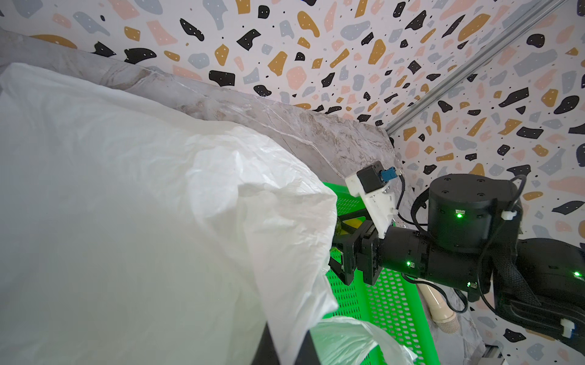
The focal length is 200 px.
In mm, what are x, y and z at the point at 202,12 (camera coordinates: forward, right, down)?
(344, -146, -283)

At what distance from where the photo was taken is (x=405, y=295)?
334 millimetres

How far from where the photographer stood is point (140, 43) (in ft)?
1.17

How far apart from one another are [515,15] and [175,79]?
82.7 centimetres

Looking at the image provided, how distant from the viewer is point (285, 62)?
466 mm

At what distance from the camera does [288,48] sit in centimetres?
44.0

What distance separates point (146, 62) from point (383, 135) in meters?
0.73

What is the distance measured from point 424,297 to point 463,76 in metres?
0.63

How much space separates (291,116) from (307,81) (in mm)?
95

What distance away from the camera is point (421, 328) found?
313mm

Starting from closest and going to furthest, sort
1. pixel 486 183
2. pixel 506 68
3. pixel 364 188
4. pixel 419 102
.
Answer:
pixel 486 183, pixel 364 188, pixel 506 68, pixel 419 102

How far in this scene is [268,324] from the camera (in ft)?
0.25

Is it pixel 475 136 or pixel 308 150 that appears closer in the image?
pixel 308 150

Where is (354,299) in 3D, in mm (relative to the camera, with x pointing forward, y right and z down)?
(376, 121, 184)

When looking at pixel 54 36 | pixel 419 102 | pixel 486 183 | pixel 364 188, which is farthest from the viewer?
pixel 419 102

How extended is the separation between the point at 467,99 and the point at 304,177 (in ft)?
2.35

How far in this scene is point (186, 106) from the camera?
382 mm

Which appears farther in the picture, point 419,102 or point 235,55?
point 419,102

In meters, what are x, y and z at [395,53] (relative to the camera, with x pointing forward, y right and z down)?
(0.525, 0.274, -0.335)

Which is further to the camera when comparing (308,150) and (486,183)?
(308,150)

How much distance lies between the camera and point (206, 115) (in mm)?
397

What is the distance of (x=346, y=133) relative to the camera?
636mm

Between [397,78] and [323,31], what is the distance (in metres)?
0.31
